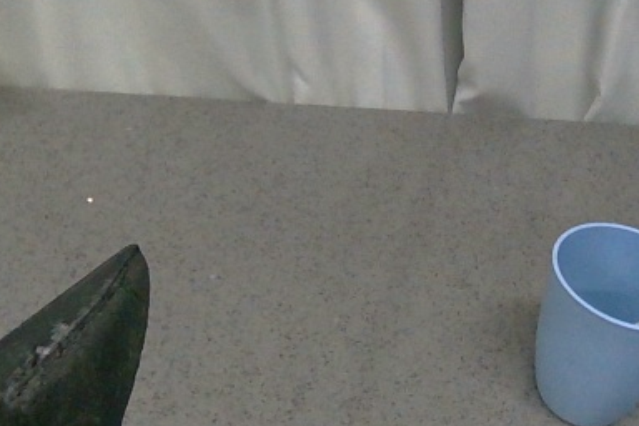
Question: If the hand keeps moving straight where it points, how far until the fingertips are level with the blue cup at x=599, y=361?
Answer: about 0.161 m

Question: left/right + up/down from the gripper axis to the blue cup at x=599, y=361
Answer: 0.113 m right / 0.196 m down

